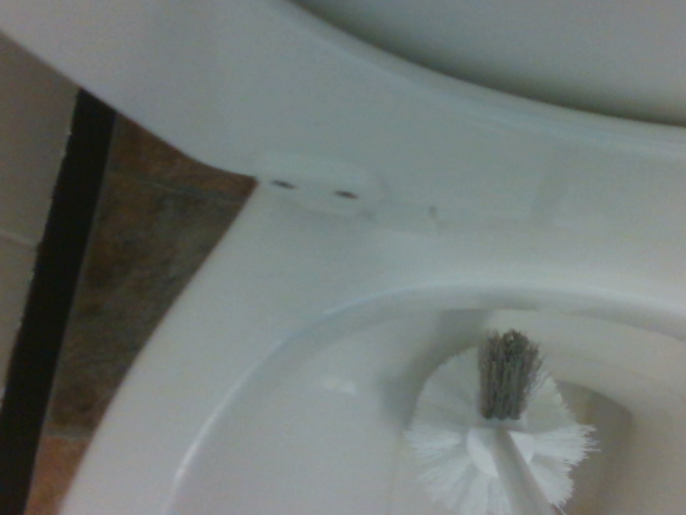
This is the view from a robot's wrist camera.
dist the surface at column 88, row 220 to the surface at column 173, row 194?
6.7cm
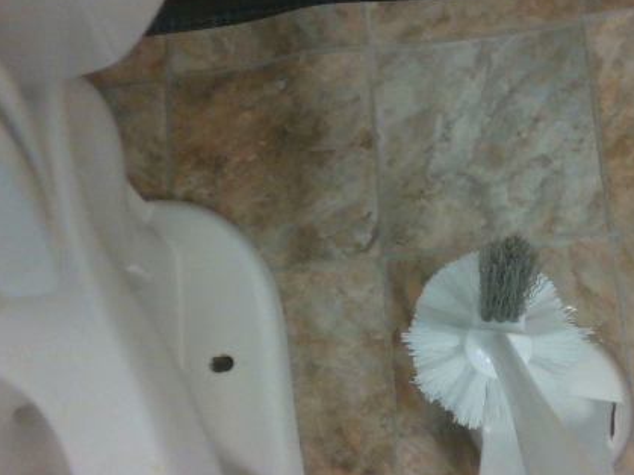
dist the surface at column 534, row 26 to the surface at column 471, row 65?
6.6cm
